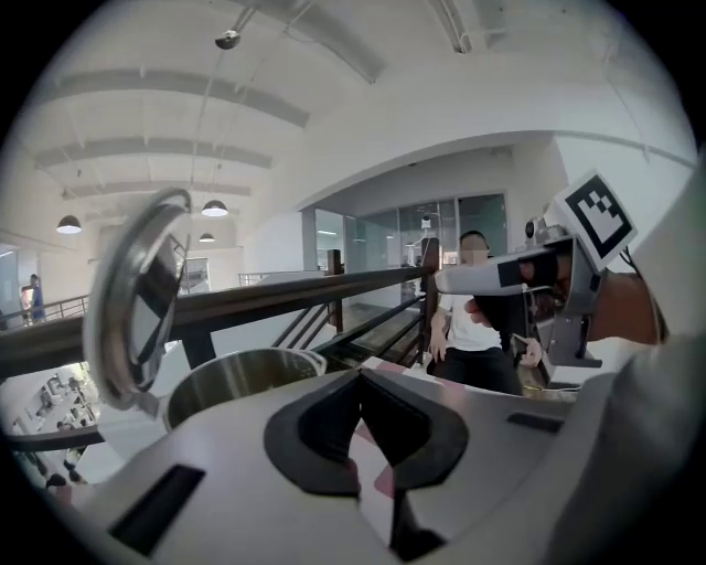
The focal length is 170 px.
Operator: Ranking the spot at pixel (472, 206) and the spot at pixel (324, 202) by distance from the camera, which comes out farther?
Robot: spot at pixel (324, 202)
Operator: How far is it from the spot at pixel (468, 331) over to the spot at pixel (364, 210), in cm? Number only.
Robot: 373
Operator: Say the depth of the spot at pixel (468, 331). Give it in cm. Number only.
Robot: 89
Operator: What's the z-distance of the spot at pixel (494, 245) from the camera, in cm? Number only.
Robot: 239
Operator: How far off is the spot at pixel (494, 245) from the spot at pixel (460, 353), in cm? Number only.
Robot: 265
